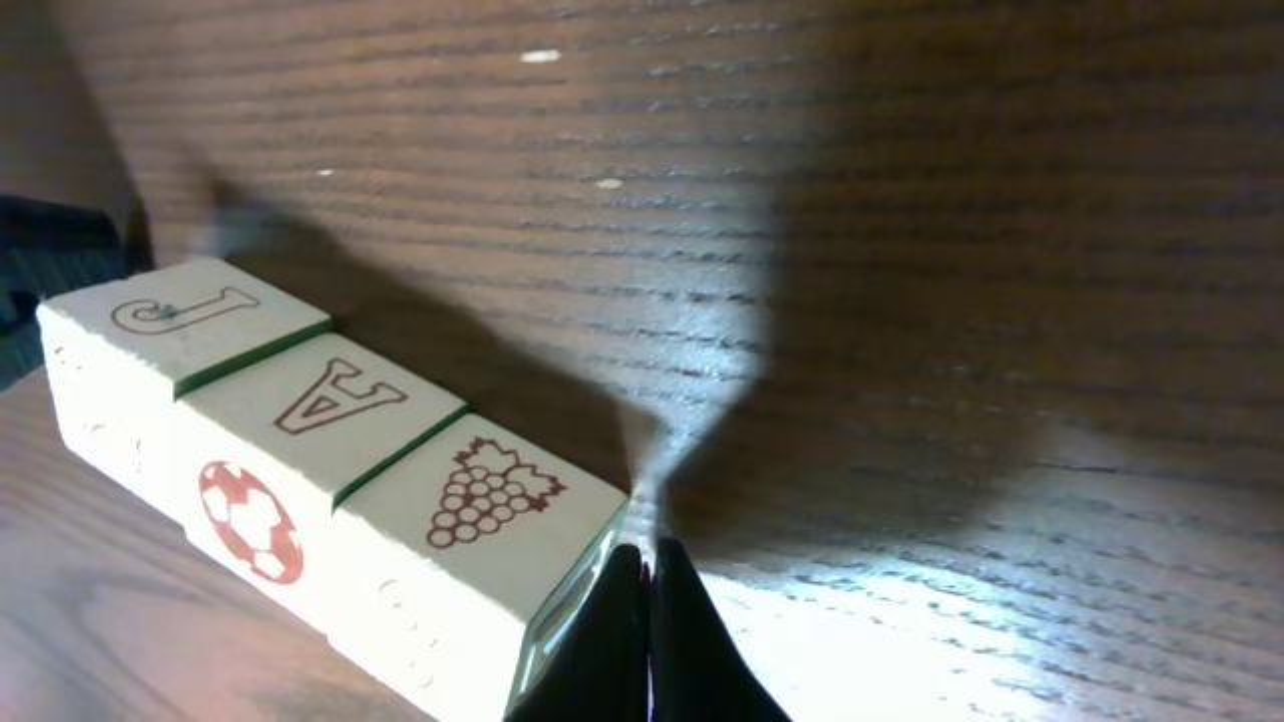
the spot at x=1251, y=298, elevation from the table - 0 inches
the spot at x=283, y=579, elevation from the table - 1 inch
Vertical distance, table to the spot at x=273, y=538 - 1 inch
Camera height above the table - 3 inches
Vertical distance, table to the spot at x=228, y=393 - 1 inch
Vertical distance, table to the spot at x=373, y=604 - 1 inch
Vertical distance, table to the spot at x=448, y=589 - 1 inch
